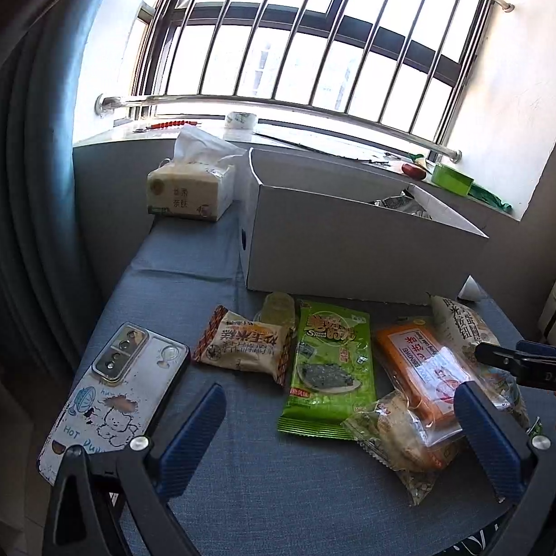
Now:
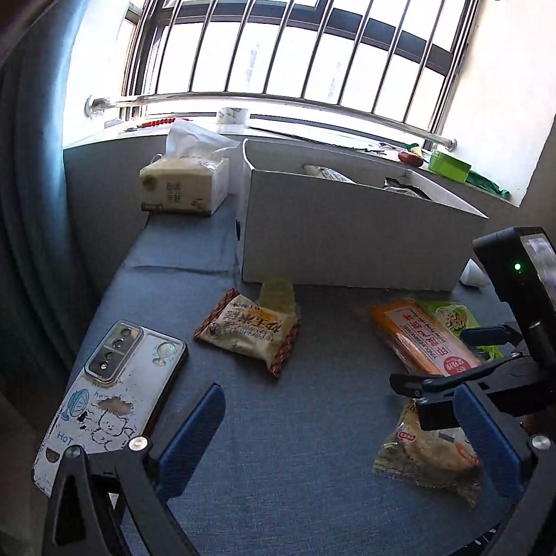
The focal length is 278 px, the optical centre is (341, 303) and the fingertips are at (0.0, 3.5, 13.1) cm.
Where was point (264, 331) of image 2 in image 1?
[263, 346]
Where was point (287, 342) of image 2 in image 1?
[285, 352]
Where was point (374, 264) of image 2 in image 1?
[374, 278]
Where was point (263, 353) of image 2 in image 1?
[268, 367]
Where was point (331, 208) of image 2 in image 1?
[335, 224]
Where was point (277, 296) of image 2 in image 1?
[278, 311]
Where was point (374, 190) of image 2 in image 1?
[377, 208]
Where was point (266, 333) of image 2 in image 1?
[266, 348]
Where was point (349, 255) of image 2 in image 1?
[350, 269]
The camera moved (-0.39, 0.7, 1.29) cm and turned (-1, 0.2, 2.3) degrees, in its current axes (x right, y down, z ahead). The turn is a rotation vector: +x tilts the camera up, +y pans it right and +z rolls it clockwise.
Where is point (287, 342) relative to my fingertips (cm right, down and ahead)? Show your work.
Same point in image 1: (285, 352)
Lens distortion: small
Without the rotation = (285, 352) rotated by (1, -0.2, -2.3) degrees = (286, 349)
Parallax in y = 349 − 342 = 7 px, too small to triangulate
Depth by eye ≈ 21.9 cm
Right of the camera = (x − centre x) × depth ÷ focal length = (287 − 341) × 21.9 ÷ 278 = -4.3 cm
Down from the camera = (y − centre y) × depth ÷ focal length = (342 − 303) × 21.9 ÷ 278 = 3.1 cm
From the fingertips = (right, down, depth) − fingertips = (-4.3, 3.1, 21.9) − (0.0, 3.5, 13.1) = (-4.3, -0.4, 8.8) cm
Is that point where the fingertips would close? no
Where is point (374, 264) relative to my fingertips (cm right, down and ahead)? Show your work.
Same point in image 1: (374, 278)
Lens distortion: small
Without the rotation = (374, 278) rotated by (1, -0.2, -2.3) degrees = (372, 272)
Parallax in y = 272 − 264 = 8 px, too small to triangulate
Depth by eye ≈ 30.9 cm
Right of the camera = (x − centre x) × depth ÷ focal length = (374 − 341) × 30.9 ÷ 278 = 3.7 cm
Down from the camera = (y − centre y) × depth ÷ focal length = (264 − 303) × 30.9 ÷ 278 = -4.3 cm
From the fingertips = (right, down, depth) − fingertips = (3.7, -4.3, 30.9) − (0.0, 3.5, 13.1) = (3.7, -7.8, 17.8) cm
Is that point where the fingertips would close? no
